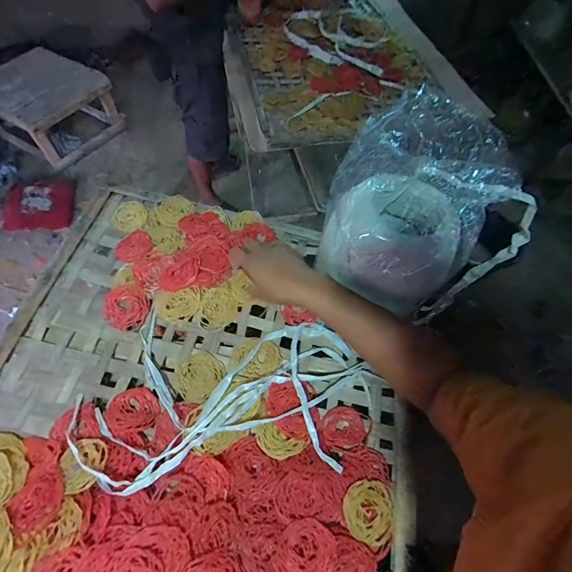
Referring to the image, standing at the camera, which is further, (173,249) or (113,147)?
(113,147)

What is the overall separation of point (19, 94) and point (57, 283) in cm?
184.3

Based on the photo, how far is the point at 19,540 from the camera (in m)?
0.378

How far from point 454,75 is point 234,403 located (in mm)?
1238

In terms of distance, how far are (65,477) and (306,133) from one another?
0.946 metres

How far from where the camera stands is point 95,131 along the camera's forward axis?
215.8cm

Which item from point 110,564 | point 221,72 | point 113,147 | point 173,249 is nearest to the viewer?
point 110,564

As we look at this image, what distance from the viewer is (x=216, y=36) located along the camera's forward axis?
125.2 centimetres

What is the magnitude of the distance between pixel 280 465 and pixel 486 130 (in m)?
0.464

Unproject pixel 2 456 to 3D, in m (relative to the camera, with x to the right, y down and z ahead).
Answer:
(-0.340, 0.204, 0.423)

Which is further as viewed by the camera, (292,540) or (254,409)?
(254,409)

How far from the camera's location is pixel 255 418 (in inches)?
18.62

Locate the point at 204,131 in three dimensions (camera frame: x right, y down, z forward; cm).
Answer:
(-34.0, -64.3, 147.5)

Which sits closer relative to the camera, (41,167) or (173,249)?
(173,249)

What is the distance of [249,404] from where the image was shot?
0.470 meters

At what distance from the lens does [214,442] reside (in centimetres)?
44.4

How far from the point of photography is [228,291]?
56.6cm

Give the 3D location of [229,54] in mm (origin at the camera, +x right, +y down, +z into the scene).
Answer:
(-206, -842, 1287)

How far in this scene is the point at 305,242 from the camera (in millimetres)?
655

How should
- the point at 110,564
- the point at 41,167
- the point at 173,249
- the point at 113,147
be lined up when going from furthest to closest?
the point at 113,147 > the point at 41,167 > the point at 173,249 > the point at 110,564

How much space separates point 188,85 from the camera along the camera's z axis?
52.95 inches

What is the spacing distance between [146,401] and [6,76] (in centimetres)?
209.6

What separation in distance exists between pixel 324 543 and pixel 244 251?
1.234 feet
